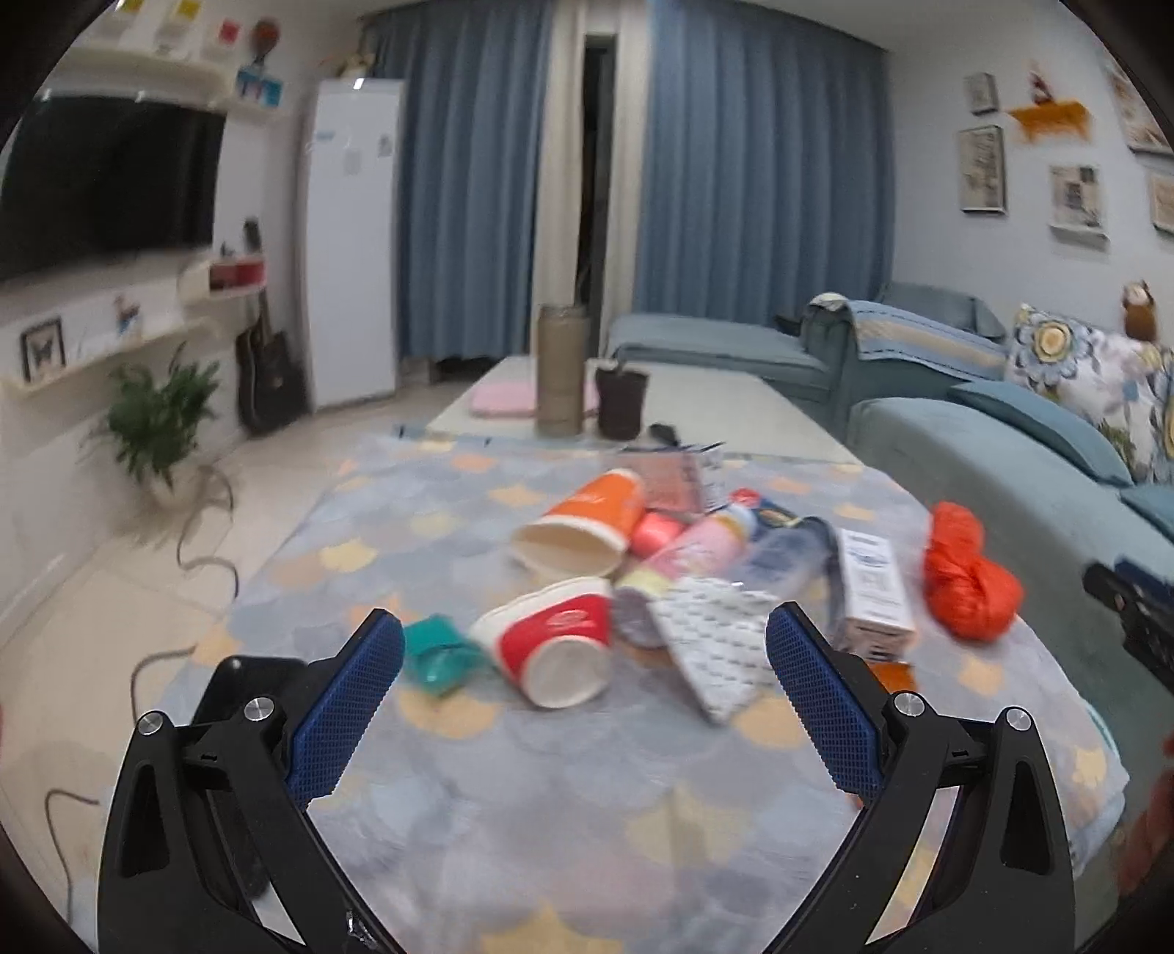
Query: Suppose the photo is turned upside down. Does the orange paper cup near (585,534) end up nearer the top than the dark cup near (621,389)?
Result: yes
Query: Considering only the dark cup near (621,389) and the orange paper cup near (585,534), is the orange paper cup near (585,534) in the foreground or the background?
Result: the foreground
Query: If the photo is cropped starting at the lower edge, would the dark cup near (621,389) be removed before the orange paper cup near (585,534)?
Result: no
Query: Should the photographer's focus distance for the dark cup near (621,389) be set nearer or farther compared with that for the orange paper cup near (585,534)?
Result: farther
